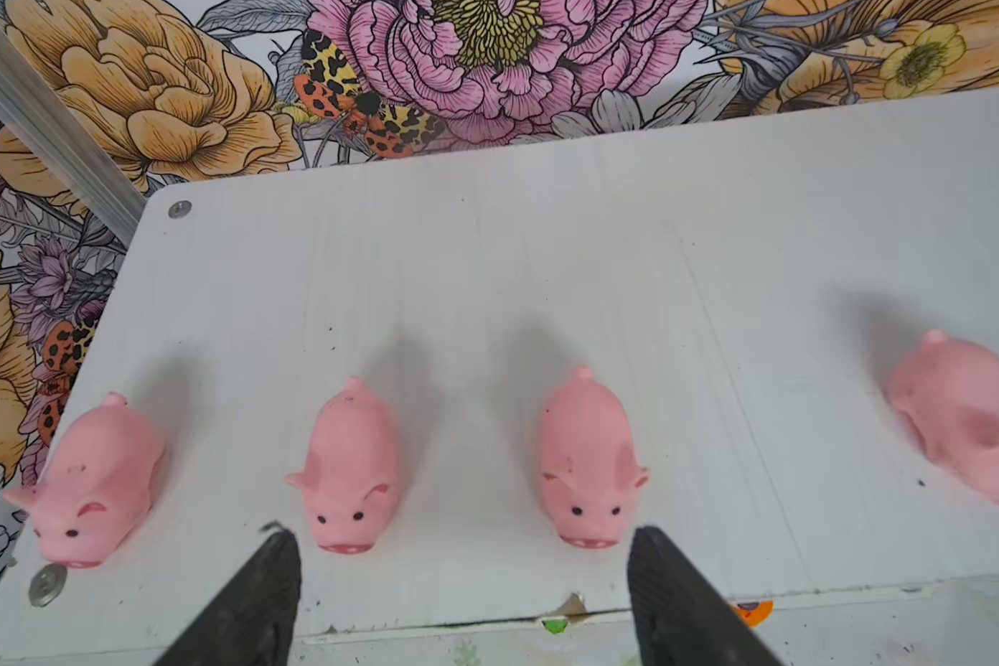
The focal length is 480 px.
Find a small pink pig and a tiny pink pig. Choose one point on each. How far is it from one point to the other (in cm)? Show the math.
Small pink pig: at (985, 427), depth ≈ 14.2 cm
Tiny pink pig: at (85, 504), depth ≈ 15.1 cm
Gap across the image ≈ 27.3 cm
Depth gap = 15.1 − 14.2 = 0.9 cm
Straight-line distance = √(gap across the image² + depth gap²) = √(27.3² + 0.9²) = 27.3 cm
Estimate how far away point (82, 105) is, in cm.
53.3
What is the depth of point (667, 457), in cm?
16.7
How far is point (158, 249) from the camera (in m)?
0.239
